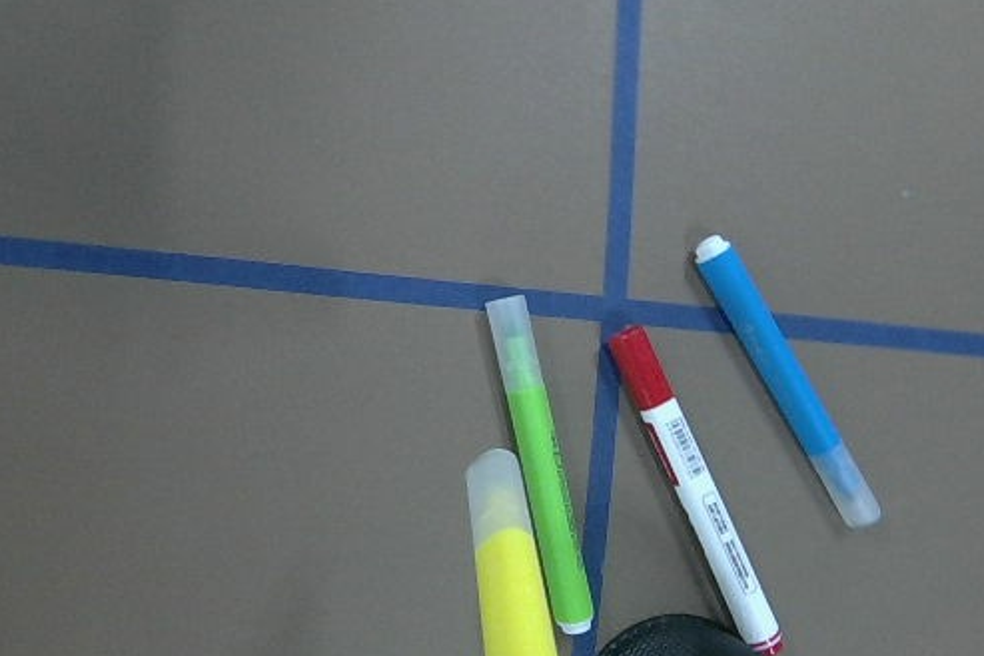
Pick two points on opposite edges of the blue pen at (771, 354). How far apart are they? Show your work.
True span ≈ 13.7 cm
Endpoints: (705, 239), (870, 524)
Apparent span = √((870 − 705)² + (524 − 239)²) = 329 px
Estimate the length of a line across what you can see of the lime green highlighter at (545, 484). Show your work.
True span ≈ 13.2 cm
Endpoints: (505, 297), (578, 633)
Apparent span = √((578 − 505)² + (633 − 297)²) = 344 px
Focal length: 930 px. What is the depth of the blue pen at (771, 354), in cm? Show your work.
Distance from the camera = focal length × true span / apparent span = 930 × 13.7 / 329 = 38.7 cm
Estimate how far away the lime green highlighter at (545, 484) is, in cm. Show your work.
Distance from the camera = focal length × true span / apparent span = 930 × 13.2 / 344 = 35.7 cm
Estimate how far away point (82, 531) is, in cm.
33.4
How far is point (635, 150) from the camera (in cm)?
36.8
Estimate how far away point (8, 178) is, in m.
0.324
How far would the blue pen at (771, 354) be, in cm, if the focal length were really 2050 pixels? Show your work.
Distance from the camera = focal length × true span / apparent span = 2050 × 13.7 / 329 = 85.4 cm
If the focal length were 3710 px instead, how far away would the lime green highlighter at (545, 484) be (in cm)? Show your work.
Distance from the camera = focal length × true span / apparent span = 3710 × 13.2 / 344 = 142.4 cm
